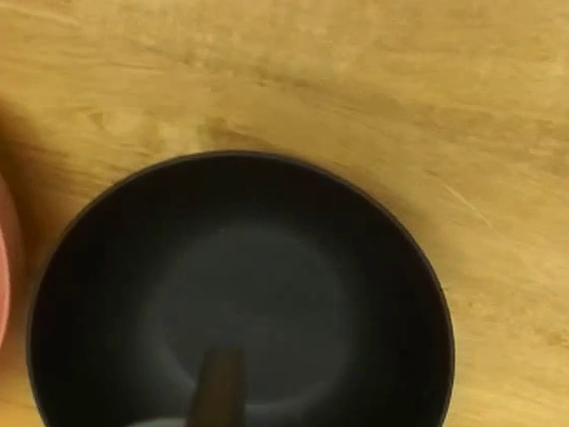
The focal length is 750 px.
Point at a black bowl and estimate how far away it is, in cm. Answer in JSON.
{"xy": [235, 253], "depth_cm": 35.1}
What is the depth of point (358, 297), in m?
0.35
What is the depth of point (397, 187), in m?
0.34
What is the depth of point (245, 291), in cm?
35.6
